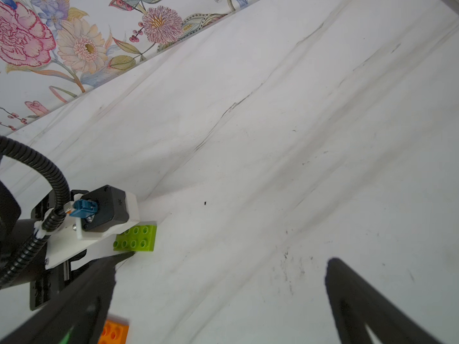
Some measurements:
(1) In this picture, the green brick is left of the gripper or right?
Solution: left
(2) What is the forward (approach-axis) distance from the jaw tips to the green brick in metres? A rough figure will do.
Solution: 0.15 m
